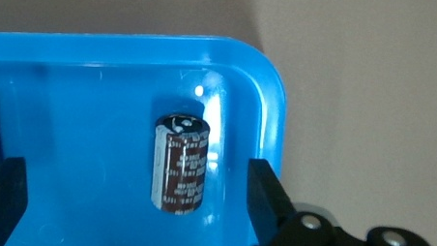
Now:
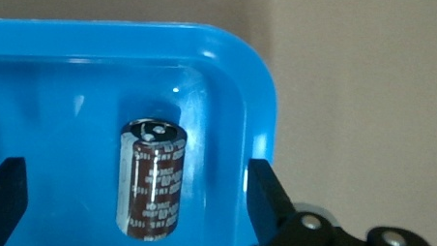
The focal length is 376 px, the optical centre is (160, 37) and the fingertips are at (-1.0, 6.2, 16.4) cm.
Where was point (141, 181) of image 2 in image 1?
[173, 165]
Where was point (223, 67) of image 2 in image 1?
[240, 72]
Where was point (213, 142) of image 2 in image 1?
[232, 134]
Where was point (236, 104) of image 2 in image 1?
[251, 102]
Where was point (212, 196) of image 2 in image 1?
[230, 180]
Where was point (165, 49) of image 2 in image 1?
[190, 58]
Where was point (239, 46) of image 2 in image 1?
[254, 55]
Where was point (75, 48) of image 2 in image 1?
[111, 57]
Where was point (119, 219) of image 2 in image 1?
[154, 196]
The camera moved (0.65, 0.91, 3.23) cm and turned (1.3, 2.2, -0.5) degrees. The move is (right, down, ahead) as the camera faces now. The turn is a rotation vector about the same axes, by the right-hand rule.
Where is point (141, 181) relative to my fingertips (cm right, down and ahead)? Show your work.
In image 1: (173, 165)
Lens distortion: small
With the camera's turn undone = (173, 165) rotated by (-1.3, -2.2, 0.5) degrees = (157, 175)
Disparity in x = 157 - 141 = 16 px
Pixels from centre = 157 - 160 = -3 px
Depth = (focal length * move right - pixels from centre * move ahead) / disparity = (376 * 0.65 - (-3) * 3.23) / 16 = (244.4 - (-9.69)) / 16 = 254.09 / 16 = 15.9 cm
Right of the camera = (x - centre x) * depth / focal length = (141 - 160) * 15.9 / 376 = -0.8 cm
Down from the camera = (y - centre y) * depth / focal length = (181 - 37) * 15.9 / 376 = 6.1 cm
Offset = (right, down, depth) - fingertips = (-0.8, 6.1, 15.9) - (-1.0, 6.2, 16.4) = (0.2, -0.1, -0.5) cm
Would closing now pinch that exact spot? yes
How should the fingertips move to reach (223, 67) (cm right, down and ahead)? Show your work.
In image 1: (240, 72)
Lens distortion: small
With the camera's turn undone = (240, 72) rotated by (-1.3, -2.2, 0.5) degrees = (225, 81)
Disparity in y = 81 - 67 = 14 px
Pixels from centre = 81 - 37 = 44 px
Depth = (focal length * move down - pixels from centre * move ahead) / disparity = (376 * 0.91 - 44 * 3.23) / 14 = (342.16 - 142.12) / 14 = 200.04 / 14 = 14.3 cm
Right of the camera = (x - centre x) * depth / focal length = (223 - 160) * 14.3 / 376 = 2.4 cm
Down from the camera = (y - centre y) * depth / focal length = (67 - 37) * 14.3 / 376 = 1.1 cm
Offset = (right, down, depth) - fingertips = (2.4, 1.1, 14.3) - (-1.0, 6.2, 16.4) = (3.4, -5.1, -2.1) cm
Would closing now pinch that exact spot? no
